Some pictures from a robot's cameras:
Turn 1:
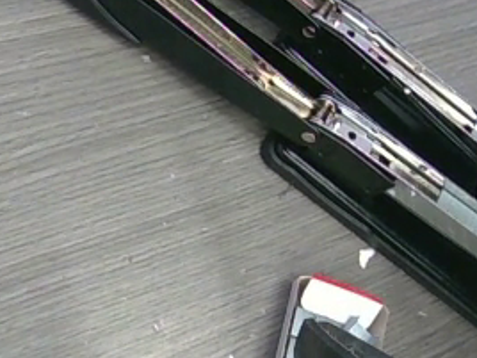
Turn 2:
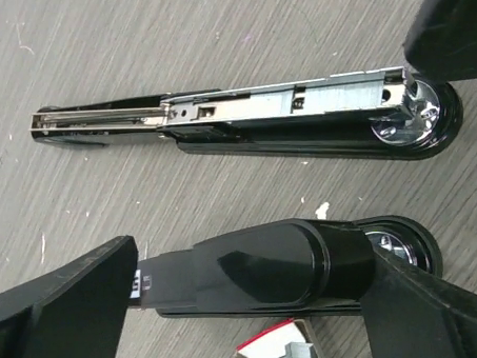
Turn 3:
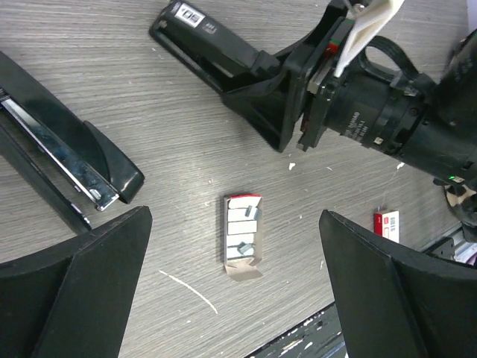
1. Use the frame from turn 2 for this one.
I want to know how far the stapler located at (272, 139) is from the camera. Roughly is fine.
20 centimeters
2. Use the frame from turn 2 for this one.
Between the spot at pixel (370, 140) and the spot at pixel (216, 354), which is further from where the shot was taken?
the spot at pixel (216, 354)
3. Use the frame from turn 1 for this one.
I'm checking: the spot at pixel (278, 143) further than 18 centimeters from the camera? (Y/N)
Y
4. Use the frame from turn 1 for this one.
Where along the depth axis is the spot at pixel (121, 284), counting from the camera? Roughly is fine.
27 centimeters
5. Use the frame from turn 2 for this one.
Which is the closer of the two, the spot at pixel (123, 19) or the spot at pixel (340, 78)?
the spot at pixel (340, 78)
